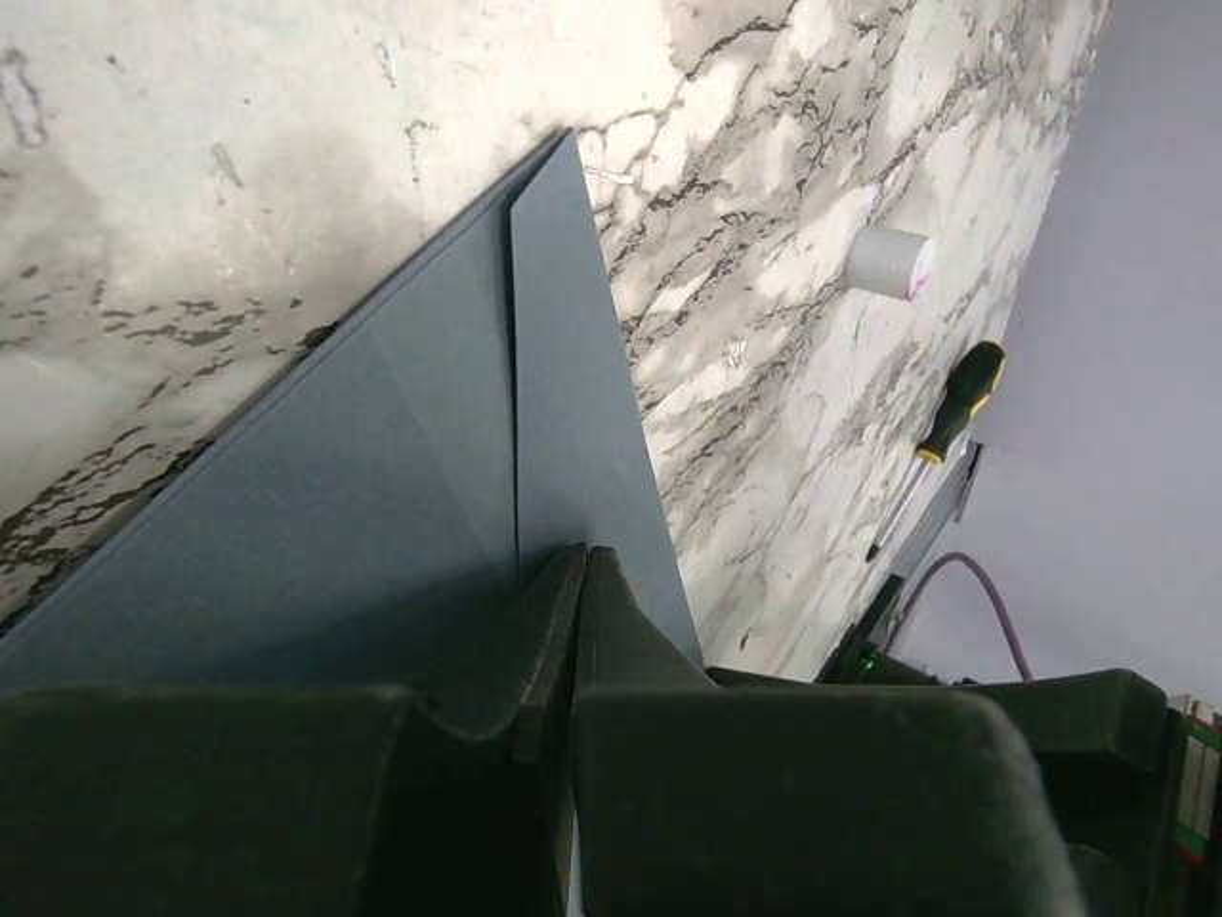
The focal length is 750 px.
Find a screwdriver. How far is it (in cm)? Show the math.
Pixel: (974, 377)
Opposite edges: (867, 556), (995, 343)
Span in the image = sqrt((995 - 867)^2 + (556 - 343)^2) = 249 px
Real span: about 15.3 cm
Distance = focal length * real span / span in the image = 750 * 15.3 / 249 = 46.1 cm
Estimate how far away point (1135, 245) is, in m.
0.562
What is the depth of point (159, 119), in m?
0.066
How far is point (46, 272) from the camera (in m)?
0.063
